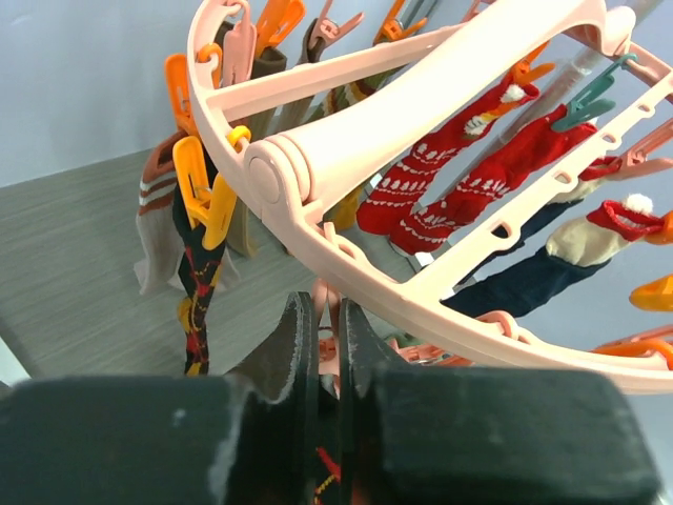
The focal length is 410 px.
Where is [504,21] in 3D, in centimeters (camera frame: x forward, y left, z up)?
(16.1, -6.6, 9.2)

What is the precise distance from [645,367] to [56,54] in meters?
0.506

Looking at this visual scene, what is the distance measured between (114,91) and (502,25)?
451mm

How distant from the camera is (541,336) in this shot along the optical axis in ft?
2.259

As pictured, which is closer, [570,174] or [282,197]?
[282,197]

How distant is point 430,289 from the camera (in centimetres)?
13.1

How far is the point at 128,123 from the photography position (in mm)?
517

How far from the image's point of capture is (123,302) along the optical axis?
1.556 ft

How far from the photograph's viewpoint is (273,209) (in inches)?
5.20

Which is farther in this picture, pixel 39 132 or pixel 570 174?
pixel 39 132

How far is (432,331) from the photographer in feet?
0.403

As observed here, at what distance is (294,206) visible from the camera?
0.412ft

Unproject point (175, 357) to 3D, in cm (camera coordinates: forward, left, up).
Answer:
(47.0, 18.6, -11.7)

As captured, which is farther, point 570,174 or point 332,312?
point 570,174

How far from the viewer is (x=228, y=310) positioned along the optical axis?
1.699 ft

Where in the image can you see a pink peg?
(328,352)
